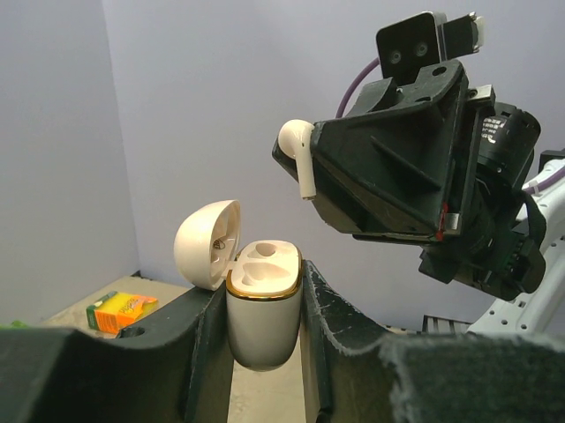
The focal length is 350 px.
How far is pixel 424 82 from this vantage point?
0.618ft

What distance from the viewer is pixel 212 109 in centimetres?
74.0

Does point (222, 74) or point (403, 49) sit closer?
point (403, 49)

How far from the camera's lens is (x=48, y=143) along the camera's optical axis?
67.1cm

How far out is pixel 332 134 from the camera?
13.0 cm

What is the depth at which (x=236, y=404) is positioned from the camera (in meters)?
0.500

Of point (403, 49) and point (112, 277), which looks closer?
point (403, 49)

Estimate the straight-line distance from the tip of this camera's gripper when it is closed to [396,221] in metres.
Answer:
0.063

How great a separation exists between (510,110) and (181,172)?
2.298 feet

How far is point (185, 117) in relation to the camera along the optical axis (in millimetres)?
768

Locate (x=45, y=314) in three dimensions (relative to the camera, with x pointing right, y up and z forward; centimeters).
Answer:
(-50.0, -20.6, 70.0)

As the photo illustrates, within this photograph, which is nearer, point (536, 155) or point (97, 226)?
point (536, 155)

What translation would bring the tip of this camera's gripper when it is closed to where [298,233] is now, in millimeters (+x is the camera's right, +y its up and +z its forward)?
(31, -18, 600)

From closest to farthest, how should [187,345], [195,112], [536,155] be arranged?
[187,345] → [536,155] → [195,112]

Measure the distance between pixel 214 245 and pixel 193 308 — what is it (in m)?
0.025

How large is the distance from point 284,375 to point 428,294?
33.2 centimetres

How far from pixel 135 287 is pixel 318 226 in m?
0.474

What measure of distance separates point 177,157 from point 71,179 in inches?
8.85

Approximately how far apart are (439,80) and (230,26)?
61.1 centimetres

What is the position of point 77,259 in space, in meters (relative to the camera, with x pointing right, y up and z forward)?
(-0.469, -0.101, 0.759)

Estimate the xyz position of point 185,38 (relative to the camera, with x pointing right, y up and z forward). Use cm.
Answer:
(-21.5, 37.0, 71.6)

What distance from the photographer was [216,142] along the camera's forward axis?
758 mm

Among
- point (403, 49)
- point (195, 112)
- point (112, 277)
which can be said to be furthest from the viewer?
point (112, 277)

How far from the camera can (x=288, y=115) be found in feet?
2.251

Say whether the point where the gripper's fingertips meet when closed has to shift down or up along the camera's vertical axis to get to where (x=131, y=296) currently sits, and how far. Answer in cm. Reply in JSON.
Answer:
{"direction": "down", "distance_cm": 14.4}

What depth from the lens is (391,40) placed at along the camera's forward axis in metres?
0.228

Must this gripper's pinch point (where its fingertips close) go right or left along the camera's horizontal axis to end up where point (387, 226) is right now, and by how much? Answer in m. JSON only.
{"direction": "right", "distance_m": 0.055}
